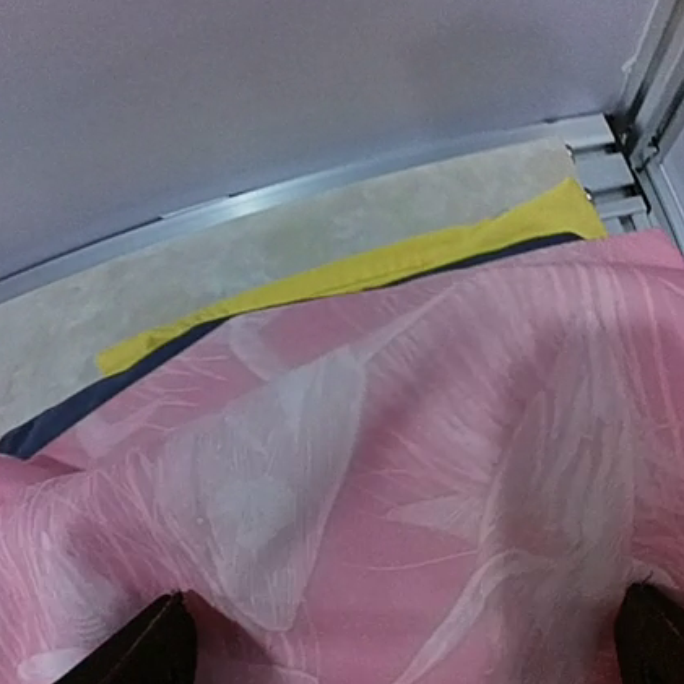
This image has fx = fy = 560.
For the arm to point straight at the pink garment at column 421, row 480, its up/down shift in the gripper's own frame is 23 mm up.
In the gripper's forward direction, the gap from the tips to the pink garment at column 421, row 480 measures 16 mm.
